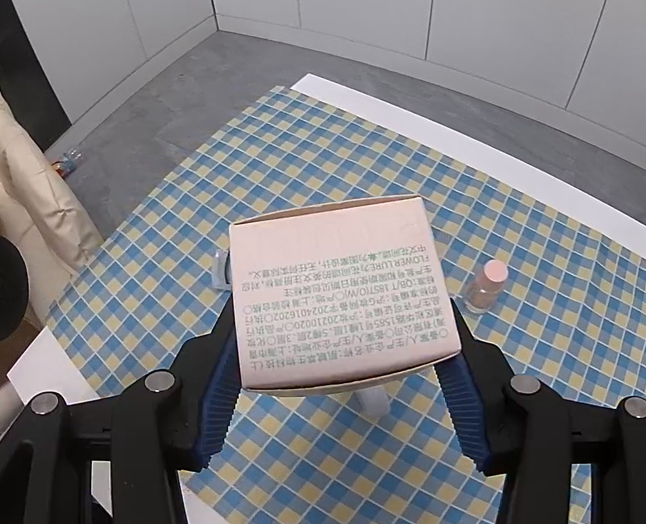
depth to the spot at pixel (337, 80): 121.7cm.
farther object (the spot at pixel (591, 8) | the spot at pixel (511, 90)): The spot at pixel (511, 90).
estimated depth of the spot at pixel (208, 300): 36.2cm.
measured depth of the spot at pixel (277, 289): 9.4cm.
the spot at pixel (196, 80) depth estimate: 127.1cm.
